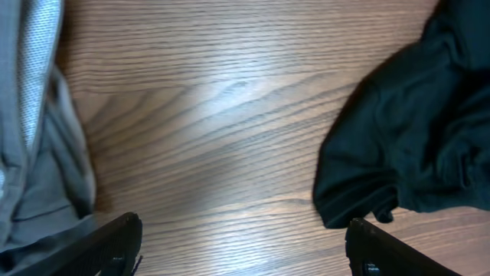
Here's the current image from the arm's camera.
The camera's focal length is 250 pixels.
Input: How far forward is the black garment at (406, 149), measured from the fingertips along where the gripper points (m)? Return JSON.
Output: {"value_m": 0.18}
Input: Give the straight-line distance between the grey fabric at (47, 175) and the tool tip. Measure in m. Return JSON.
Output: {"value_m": 0.14}
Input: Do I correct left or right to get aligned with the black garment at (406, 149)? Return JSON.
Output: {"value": "right"}
